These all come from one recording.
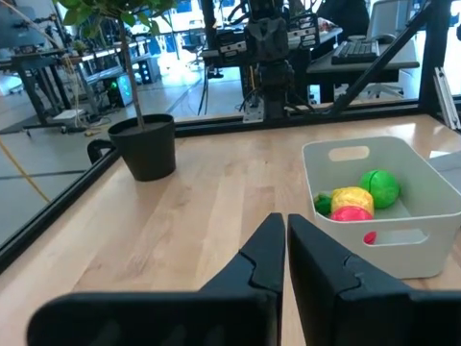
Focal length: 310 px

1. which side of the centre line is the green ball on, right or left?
right
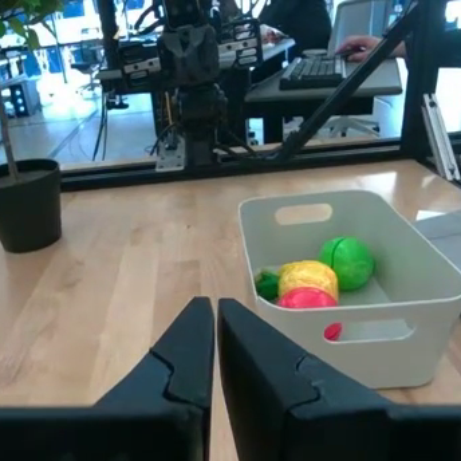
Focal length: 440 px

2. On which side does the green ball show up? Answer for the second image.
right
